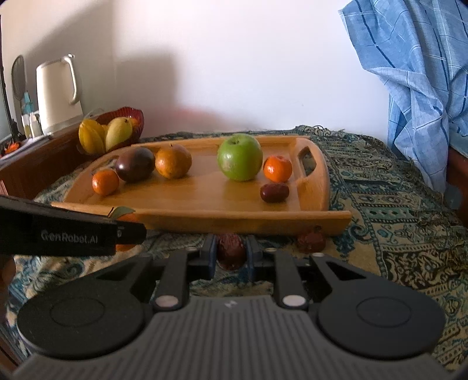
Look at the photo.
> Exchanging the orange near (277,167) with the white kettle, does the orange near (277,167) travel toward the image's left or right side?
Left
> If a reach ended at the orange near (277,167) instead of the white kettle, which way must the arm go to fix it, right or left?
Left
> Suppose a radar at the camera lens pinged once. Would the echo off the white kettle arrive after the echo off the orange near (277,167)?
Yes
